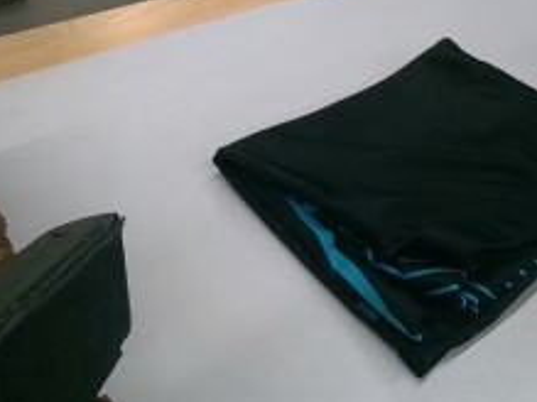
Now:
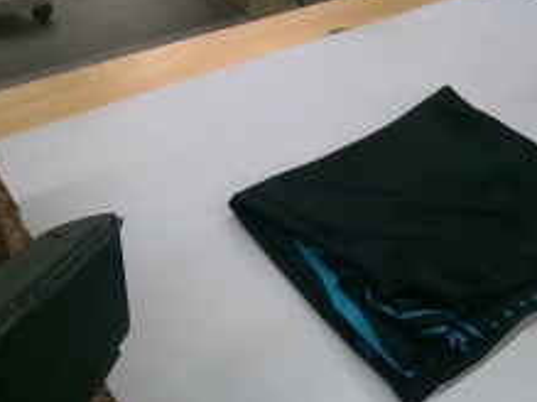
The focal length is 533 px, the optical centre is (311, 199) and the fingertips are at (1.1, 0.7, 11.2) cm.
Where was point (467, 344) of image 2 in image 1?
[479, 305]
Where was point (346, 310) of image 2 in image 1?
[346, 270]
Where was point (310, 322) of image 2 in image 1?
[305, 284]
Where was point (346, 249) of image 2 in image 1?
[344, 205]
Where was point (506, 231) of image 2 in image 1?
[516, 186]
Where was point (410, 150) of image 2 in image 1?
[410, 103]
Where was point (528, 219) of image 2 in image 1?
out of view
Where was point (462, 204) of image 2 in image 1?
[468, 158]
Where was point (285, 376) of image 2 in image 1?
[279, 343]
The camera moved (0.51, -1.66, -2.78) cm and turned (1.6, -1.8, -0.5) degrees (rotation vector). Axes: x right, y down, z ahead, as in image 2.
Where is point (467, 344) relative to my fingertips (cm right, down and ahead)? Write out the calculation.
In image 1: (479, 305)
Lens distortion: small
Without the rotation = (479, 305) rotated by (-1.6, 1.8, 0.5) degrees = (498, 323)
Disparity in x = 498 - 467 = 31 px
Pixels from centre = 498 - 311 = 187 px
Depth = (focal length × move right - pixels from centre × move ahead) / disparity = (533 × 0.51 - 187 × (-2.78)) / 31 = (271.83 - (-519.86)) / 31 = 791.69 / 31 = 25.5 cm
Right of the camera = (x - centre x) × depth / focal length = (467 - 311) × 25.5 / 533 = 7.5 cm
Down from the camera = (y - centre y) × depth / focal length = (344 - 199) × 25.5 / 533 = 6.9 cm
Offset = (right, down, depth) - fingertips = (7.5, 6.9, 25.5) - (1.1, 0.7, 11.2) = (6.4, 6.2, 14.3) cm
Would the fingertips close on that exact spot? no
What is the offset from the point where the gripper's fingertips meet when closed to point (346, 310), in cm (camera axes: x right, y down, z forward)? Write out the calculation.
In image 1: (346, 270)
Lens distortion: small
Without the rotation = (346, 270) rotated by (-1.6, 1.8, 0.5) degrees = (362, 286)
Disparity in y = 286 - 310 = -24 px
Pixels from centre = 286 - 199 = 87 px
Depth = (focal length × move down - pixels from centre × move ahead) / disparity = (533 × (-1.66) - 87 × (-2.78)) / (-24) = (-884.78 - (-241.86)) / (-24) = -642.92 / (-24) = 26.8 cm
Right of the camera = (x - centre x) × depth / focal length = (346 - 311) × 26.8 / 533 = 1.8 cm
Down from the camera = (y - centre y) × depth / focal length = (310 - 199) × 26.8 / 533 = 5.6 cm
Offset = (right, down, depth) - fingertips = (1.8, 5.6, 26.8) - (1.1, 0.7, 11.2) = (0.7, 4.9, 15.6) cm
Would the fingertips close on that exact spot? no
